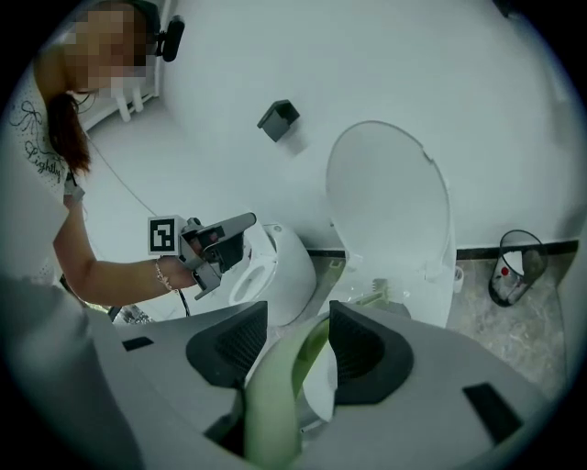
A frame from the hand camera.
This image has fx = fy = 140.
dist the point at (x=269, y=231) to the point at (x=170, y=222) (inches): 27.5
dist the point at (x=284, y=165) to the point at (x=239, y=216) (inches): 27.5
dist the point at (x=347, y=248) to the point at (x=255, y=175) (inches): 35.3
